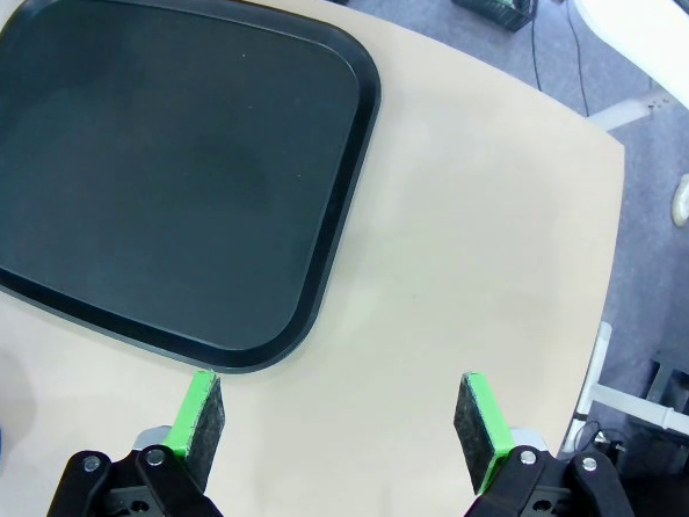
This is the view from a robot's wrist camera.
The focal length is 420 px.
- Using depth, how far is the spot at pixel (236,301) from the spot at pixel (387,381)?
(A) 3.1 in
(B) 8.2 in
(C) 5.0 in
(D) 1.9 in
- (C) 5.0 in
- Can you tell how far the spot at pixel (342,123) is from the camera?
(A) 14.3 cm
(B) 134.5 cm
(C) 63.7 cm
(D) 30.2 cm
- (D) 30.2 cm
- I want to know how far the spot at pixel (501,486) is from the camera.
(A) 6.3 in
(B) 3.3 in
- (B) 3.3 in
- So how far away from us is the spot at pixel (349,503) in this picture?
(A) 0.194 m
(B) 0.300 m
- (B) 0.300 m
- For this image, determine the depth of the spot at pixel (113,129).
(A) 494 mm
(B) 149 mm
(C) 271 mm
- (C) 271 mm
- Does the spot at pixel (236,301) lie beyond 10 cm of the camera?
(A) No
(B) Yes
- (B) Yes
